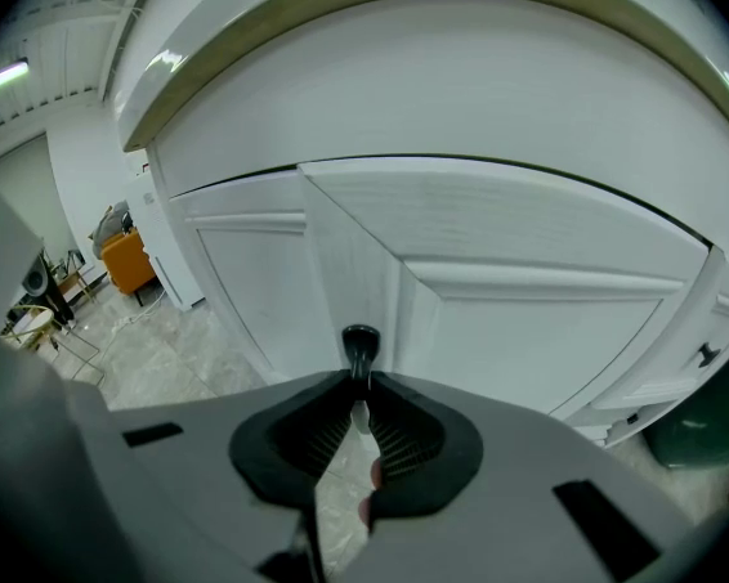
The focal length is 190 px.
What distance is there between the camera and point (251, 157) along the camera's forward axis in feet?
0.379

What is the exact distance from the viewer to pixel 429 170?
10.2 cm

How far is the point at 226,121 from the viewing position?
0.100 m

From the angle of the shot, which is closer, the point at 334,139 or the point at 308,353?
the point at 334,139

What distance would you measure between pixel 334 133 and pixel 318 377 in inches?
5.36

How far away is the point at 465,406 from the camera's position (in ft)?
0.222

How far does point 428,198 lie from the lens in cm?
10.9

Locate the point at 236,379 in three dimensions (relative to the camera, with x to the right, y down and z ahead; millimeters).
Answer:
(-506, 354, 662)

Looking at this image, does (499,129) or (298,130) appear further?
(298,130)

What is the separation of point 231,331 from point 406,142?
44.5 cm

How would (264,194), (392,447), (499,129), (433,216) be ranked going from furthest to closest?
(264,194) > (433,216) > (392,447) > (499,129)

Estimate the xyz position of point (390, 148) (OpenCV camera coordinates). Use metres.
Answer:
(0.014, -0.075, 0.087)

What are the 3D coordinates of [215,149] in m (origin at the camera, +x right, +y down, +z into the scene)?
(-0.130, -0.121, 0.119)

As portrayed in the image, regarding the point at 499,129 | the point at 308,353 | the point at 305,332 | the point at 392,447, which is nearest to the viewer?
the point at 499,129

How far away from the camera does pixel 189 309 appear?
1.006m

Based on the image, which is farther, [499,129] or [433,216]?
[433,216]

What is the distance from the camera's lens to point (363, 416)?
0.352ft

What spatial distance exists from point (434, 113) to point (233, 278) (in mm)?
280

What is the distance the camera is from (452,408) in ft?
0.220

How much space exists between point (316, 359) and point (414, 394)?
230mm

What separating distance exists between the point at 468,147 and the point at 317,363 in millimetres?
308

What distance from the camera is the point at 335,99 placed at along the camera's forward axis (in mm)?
77

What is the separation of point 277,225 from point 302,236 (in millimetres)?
26
